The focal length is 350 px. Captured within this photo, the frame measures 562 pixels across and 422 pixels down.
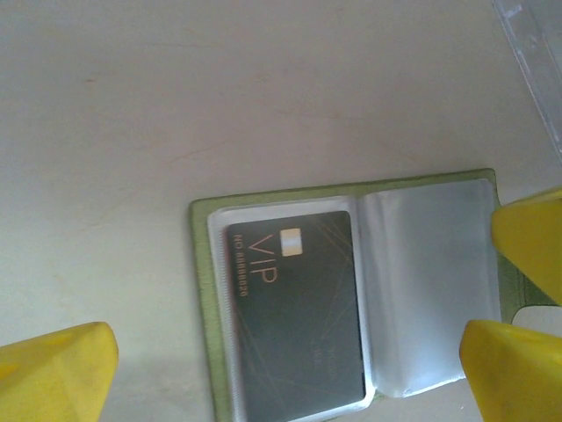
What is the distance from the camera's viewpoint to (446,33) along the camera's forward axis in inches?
6.93

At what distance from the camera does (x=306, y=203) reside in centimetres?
15.2

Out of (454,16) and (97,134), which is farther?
(454,16)

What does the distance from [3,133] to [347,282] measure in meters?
0.151

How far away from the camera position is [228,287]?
14.1cm

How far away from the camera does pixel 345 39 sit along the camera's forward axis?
0.535 feet

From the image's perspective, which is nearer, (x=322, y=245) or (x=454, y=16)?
(x=322, y=245)

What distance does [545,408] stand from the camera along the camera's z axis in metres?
0.064

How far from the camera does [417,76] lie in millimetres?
172

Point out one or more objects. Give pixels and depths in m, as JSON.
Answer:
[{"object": "black VIP credit card", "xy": [296, 313], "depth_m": 0.147}]

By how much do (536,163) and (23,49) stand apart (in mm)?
252

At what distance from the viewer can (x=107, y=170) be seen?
0.460 ft

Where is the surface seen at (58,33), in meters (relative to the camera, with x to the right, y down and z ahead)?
(-0.088, -0.070, 0.135)

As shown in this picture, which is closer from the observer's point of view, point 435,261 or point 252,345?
point 252,345

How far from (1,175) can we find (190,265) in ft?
0.262

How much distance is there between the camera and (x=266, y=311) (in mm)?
144

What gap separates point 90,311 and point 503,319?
8.09 inches

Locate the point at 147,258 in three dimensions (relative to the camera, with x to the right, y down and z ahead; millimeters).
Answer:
(-56, 20, 144)
